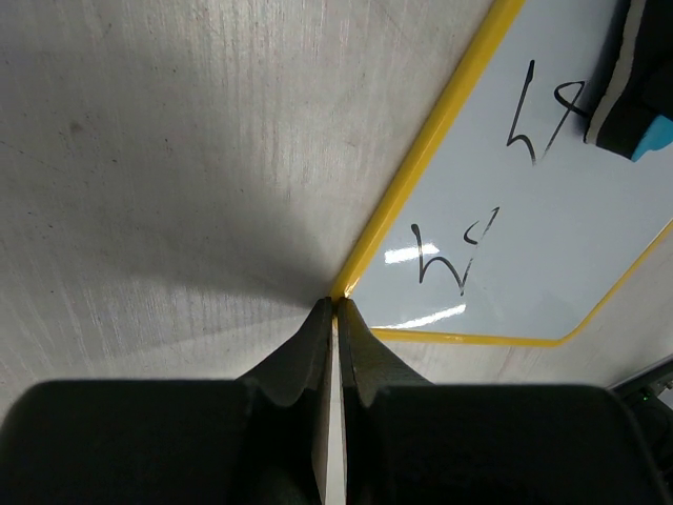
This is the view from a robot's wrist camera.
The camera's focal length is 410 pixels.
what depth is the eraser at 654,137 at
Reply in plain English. I'd say 136 millimetres.
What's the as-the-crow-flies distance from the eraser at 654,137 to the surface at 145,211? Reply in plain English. Around 160 millimetres.
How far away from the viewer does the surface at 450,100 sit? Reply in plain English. Roughly 118 millimetres.
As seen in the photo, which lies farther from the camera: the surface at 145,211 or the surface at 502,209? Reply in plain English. Farther: the surface at 502,209
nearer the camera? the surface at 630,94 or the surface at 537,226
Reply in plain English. That's the surface at 630,94.
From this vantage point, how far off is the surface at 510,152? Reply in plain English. Close to 142 millimetres.
